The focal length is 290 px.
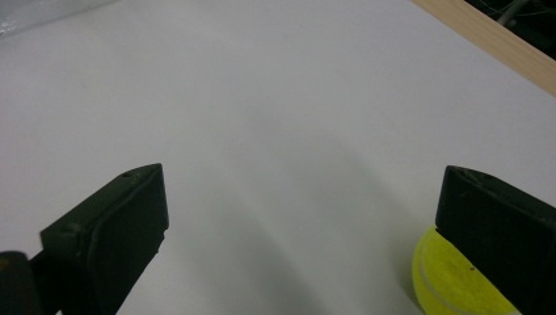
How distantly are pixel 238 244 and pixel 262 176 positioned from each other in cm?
4.5

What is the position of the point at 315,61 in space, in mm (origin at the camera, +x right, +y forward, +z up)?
(32, 234, 80)

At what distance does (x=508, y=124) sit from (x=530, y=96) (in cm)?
4.4

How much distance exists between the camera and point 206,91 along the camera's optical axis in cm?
20.8

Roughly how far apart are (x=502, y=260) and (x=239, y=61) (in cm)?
20.5

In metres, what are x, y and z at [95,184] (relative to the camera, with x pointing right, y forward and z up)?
(-0.108, 0.167, -0.016)

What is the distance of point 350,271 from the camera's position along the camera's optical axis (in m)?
0.161

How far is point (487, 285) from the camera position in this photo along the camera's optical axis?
0.111 metres

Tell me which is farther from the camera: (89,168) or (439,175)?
(439,175)

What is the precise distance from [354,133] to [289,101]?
53mm

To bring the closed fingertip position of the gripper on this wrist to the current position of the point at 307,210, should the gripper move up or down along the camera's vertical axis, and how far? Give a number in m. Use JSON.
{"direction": "down", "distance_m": 0.024}

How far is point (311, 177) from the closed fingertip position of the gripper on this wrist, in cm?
7.4

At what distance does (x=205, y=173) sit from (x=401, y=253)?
0.128m

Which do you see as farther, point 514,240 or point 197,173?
point 197,173

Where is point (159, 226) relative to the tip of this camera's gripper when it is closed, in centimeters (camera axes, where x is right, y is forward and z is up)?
(-4.4, -2.7, -1.2)

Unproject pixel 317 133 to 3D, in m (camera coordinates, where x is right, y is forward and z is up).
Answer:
(0.029, 0.201, 0.018)

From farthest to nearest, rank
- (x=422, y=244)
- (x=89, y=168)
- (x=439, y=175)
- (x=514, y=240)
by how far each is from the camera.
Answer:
(x=439, y=175) → (x=89, y=168) → (x=422, y=244) → (x=514, y=240)

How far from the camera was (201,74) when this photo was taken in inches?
8.44

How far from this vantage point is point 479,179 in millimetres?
80

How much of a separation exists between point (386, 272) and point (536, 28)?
1.728 m

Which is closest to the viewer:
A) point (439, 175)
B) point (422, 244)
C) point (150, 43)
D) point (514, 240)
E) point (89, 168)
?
point (514, 240)

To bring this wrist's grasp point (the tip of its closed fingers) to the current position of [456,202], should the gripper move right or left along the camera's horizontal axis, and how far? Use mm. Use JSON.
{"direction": "right", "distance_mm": 44}

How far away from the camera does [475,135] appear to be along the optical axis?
216 mm

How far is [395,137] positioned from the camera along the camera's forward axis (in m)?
0.207

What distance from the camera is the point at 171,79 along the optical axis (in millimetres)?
209

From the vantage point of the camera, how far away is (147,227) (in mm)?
78

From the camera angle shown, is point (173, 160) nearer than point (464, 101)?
Yes
